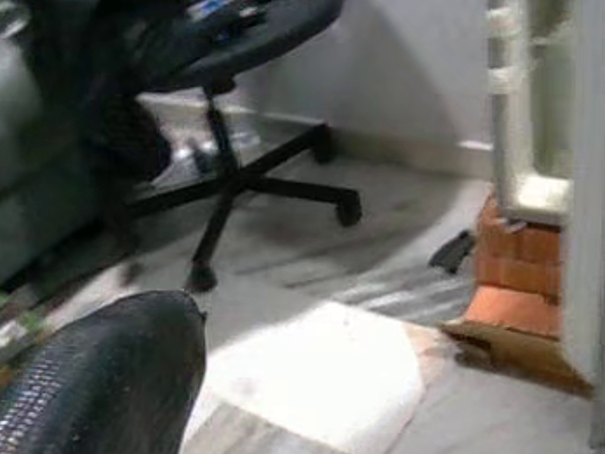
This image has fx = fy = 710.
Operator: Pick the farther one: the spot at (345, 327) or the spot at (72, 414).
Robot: The spot at (345, 327).
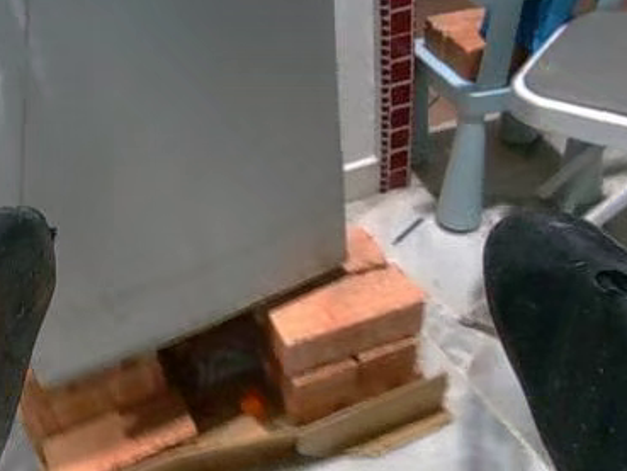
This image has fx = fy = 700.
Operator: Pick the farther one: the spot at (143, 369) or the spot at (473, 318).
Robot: The spot at (473, 318).
